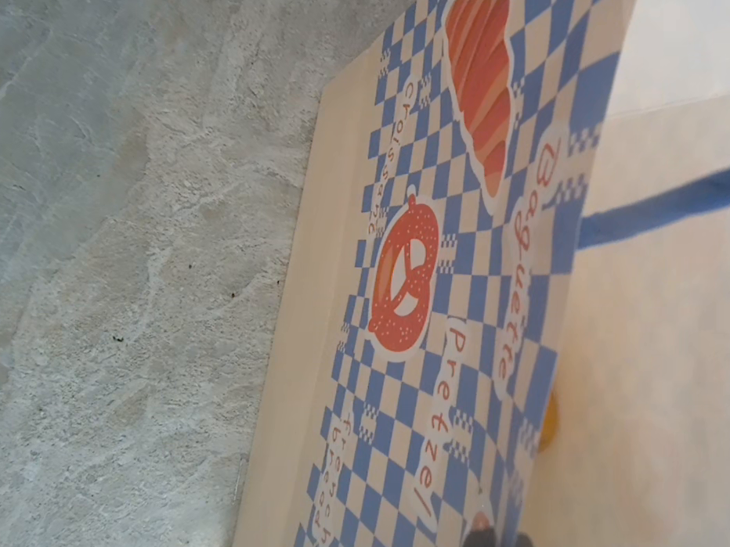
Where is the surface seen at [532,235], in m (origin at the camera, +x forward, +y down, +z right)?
(0.091, -0.006, 0.030)

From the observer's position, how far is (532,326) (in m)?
0.08

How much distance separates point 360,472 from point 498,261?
0.300 ft

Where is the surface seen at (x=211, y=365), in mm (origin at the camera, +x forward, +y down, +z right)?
(325, 47, -79)

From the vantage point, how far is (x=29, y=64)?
0.970 ft

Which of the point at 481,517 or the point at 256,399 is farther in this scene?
the point at 256,399

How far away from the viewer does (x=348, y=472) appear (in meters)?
0.19

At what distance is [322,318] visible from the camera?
9.98 inches

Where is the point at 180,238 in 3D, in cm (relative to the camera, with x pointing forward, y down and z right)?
(31.7, -1.9, -9.4)

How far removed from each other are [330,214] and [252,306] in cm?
8.7

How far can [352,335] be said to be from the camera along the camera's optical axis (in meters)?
0.21

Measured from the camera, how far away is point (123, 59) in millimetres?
305

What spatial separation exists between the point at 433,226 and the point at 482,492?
80 millimetres

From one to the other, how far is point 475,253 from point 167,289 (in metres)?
0.23

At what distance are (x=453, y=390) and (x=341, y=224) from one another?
0.433 ft

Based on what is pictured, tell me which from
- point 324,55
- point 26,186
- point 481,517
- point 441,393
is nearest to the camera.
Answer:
point 481,517

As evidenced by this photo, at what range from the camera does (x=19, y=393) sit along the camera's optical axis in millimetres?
303

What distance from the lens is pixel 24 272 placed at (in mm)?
301

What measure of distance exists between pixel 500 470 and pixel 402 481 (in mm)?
64

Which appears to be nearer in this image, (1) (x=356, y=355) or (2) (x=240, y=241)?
(1) (x=356, y=355)

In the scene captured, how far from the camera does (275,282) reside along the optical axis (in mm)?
332

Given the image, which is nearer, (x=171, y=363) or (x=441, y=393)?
(x=441, y=393)

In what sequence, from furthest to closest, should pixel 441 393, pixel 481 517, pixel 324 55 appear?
pixel 324 55, pixel 441 393, pixel 481 517
